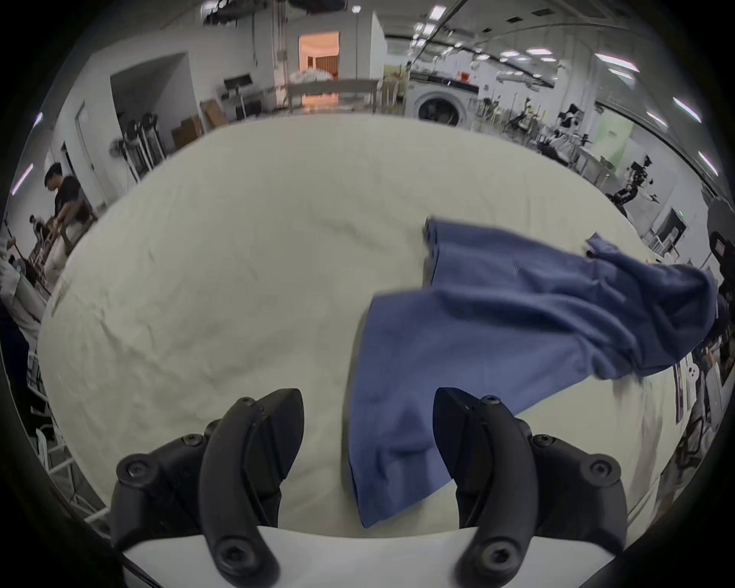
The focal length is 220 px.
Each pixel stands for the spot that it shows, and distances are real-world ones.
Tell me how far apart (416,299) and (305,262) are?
103 mm

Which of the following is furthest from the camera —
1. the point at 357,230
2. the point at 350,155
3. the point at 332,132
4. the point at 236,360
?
the point at 332,132

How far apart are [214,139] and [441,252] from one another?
0.847 meters

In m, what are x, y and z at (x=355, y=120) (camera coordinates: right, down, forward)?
(-0.040, -0.568, 0.558)

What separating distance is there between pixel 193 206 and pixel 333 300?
28.9cm

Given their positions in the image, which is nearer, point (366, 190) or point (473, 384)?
point (473, 384)

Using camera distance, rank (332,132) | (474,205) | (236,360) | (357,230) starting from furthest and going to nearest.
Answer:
(332,132) → (474,205) → (357,230) → (236,360)

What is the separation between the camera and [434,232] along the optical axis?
8.25 inches

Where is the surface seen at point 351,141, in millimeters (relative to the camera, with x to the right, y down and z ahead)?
(-36, -330, 392)

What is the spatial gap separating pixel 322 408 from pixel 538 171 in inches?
30.10

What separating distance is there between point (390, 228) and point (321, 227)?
7.2cm

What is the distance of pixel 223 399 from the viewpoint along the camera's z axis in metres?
0.120

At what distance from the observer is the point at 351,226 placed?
21.9cm

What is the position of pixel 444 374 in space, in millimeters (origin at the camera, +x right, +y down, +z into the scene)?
(57, 60, 148)

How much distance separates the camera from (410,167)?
31.9cm

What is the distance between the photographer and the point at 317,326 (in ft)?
0.513

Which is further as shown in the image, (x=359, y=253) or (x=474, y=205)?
(x=474, y=205)

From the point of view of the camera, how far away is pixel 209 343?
14.0cm

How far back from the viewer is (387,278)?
18.3cm

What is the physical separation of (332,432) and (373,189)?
272 mm

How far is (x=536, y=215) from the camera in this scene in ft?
0.896

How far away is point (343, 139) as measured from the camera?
15.77 inches

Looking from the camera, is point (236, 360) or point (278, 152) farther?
point (278, 152)
